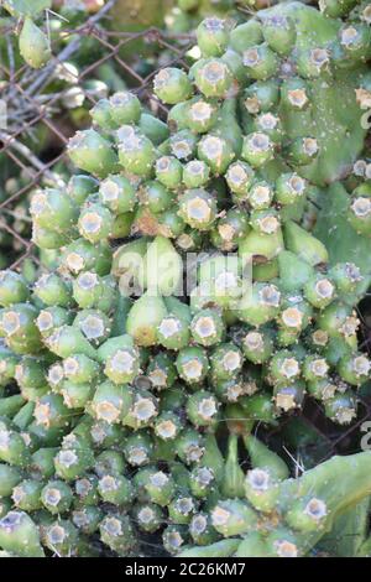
Along its longest axis, the green cactus fruit @ 233,471 measures 0.07m.
The green cactus fruit @ 233,471 appears at a camera distance of 1.46m.
